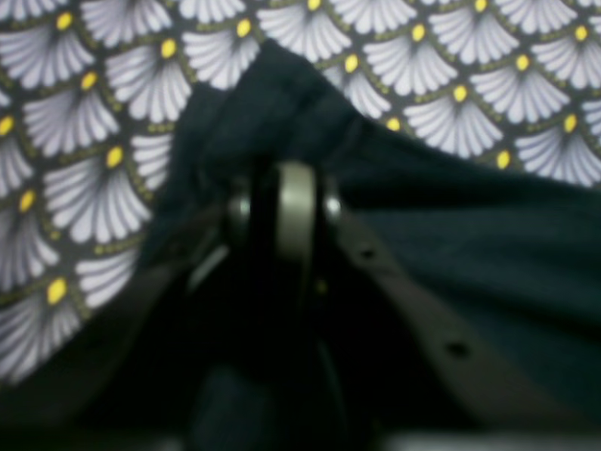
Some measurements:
Question: How far does the point at 494,367 lie from the point of view of this shot?
A. 3.2 cm
B. 6.4 cm
Answer: B.

Question: How far does the point at 392,38 lie from the point of view of this shot?
A. 3.9 cm
B. 18.2 cm
C. 39.4 cm
D. 8.4 cm
Answer: B.

Question: How far does the point at 125,91 lie from the point of view of this shot?
A. 16.2 cm
B. 29.2 cm
Answer: A.

Question: How far does the point at 123,107 lie from the point of view of this shot?
A. 63.3 cm
B. 125.6 cm
C. 16.1 cm
D. 31.9 cm
Answer: C.

Question: How far does the point at 453,117 lie from the point of view of this shot?
A. 4.4 cm
B. 7.0 cm
C. 17.7 cm
D. 11.2 cm
Answer: C.

